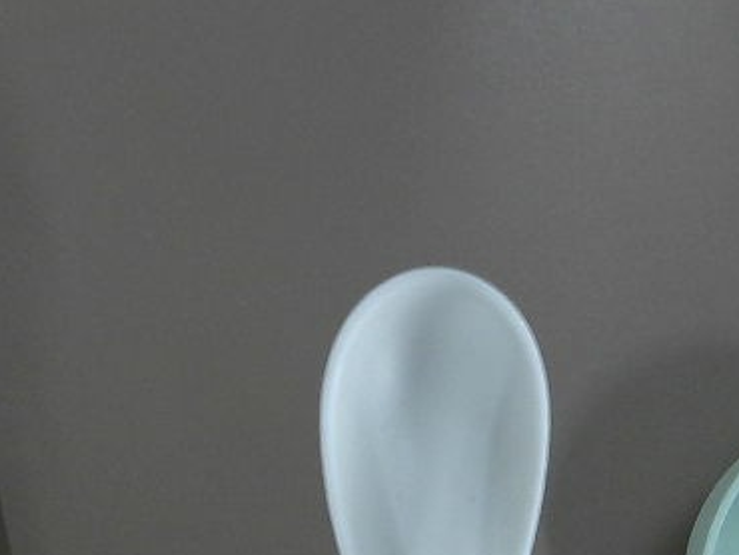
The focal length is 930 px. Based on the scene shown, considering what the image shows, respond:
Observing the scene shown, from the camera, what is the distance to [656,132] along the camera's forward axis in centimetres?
36.9

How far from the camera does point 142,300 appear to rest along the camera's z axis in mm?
344

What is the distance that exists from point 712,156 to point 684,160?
0.038 feet

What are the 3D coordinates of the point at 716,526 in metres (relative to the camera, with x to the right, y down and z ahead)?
(0.109, 0.078, 0.287)

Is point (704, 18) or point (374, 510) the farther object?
point (704, 18)

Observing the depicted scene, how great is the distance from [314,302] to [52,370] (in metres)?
0.10

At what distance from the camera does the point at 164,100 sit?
0.36 m

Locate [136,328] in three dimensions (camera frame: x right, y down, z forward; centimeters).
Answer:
(-8.5, 1.9, 34.2)

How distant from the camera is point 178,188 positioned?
0.35m

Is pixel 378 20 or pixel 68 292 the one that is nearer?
pixel 68 292

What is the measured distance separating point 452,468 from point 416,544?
0.073ft

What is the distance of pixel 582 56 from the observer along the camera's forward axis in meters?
0.37

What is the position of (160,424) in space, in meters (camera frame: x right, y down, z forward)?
(-0.076, 0.054, 0.336)

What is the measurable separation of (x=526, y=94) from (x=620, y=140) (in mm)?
41

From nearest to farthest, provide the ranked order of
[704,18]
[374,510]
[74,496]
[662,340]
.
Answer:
[374,510], [74,496], [662,340], [704,18]

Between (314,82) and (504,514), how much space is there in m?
0.21

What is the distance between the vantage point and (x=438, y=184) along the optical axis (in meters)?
0.36

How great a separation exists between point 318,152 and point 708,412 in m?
0.18

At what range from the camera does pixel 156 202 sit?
351 millimetres

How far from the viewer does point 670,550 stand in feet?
1.11

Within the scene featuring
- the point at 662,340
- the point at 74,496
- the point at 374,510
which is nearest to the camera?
the point at 374,510

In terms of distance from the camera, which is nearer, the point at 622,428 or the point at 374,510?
the point at 374,510

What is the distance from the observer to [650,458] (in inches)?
13.61
